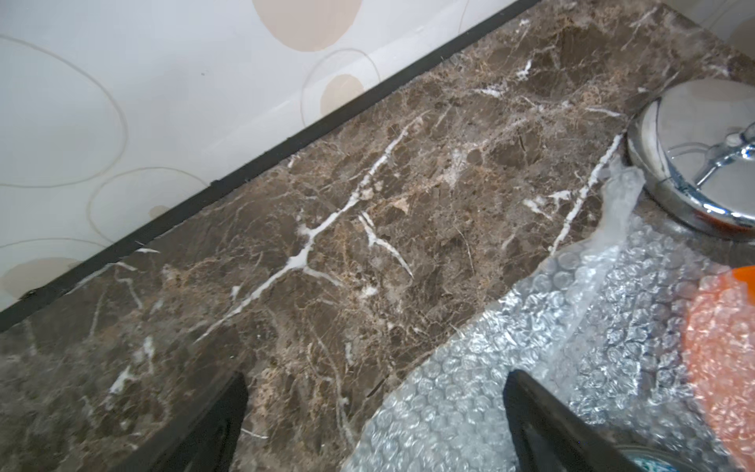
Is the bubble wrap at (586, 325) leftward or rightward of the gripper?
right
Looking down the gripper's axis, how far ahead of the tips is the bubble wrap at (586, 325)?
9.1 cm
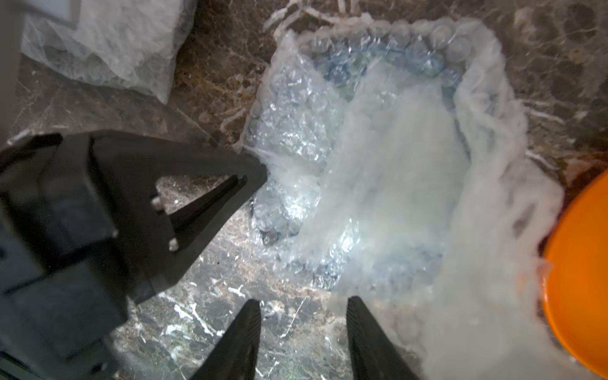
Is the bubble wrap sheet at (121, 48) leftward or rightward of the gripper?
left
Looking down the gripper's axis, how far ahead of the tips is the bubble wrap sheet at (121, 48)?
8.3 cm
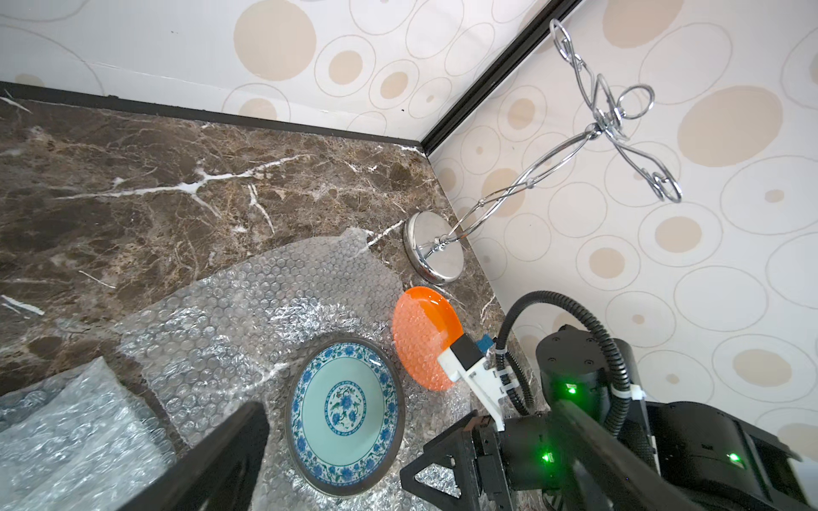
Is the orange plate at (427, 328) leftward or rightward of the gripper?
right
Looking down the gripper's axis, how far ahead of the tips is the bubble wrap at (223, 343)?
15.8 cm
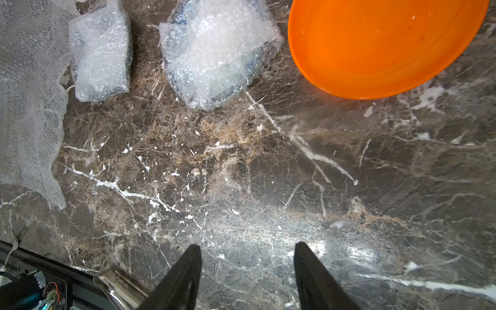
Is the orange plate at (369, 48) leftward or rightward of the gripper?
right
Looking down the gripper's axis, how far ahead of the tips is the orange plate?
13.8 cm
